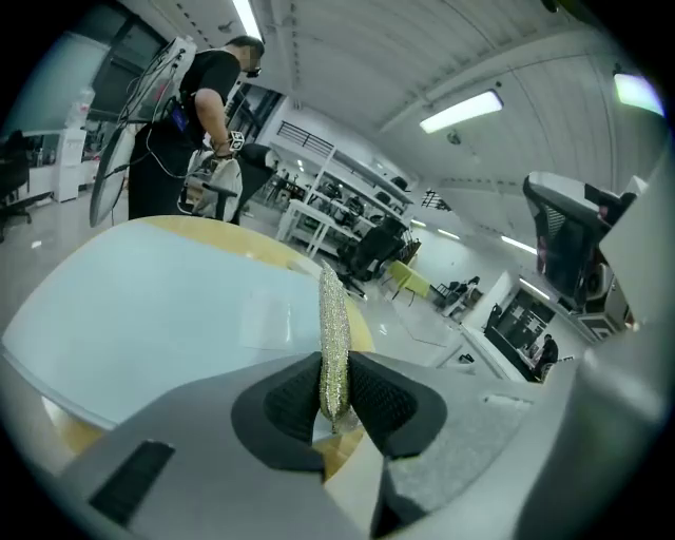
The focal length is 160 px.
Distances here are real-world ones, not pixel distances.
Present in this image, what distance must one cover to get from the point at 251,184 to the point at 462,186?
3.76 meters

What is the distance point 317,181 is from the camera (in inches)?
95.20

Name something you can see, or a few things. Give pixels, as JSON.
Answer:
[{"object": "board", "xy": [148, 306]}, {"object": "cloth", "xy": [332, 316]}]

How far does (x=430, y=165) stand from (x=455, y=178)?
1.995 ft

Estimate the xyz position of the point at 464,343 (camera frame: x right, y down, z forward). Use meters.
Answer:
(0.607, 0.335, 0.598)

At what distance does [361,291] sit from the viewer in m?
2.31

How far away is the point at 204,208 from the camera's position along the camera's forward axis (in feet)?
2.63

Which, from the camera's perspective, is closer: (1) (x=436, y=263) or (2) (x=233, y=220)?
(2) (x=233, y=220)

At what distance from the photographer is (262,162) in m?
1.03

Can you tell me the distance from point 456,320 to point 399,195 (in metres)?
4.31

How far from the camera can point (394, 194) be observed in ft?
9.87

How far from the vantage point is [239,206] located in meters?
1.05

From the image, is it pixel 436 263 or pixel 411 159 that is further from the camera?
pixel 436 263

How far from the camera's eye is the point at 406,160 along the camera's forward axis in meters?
2.91

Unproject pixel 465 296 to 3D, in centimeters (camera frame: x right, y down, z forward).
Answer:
(407.5, 76.7, 419.4)

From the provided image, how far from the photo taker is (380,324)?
6.650ft

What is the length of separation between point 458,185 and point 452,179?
21.6 centimetres

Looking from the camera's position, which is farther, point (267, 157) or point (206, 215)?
point (267, 157)
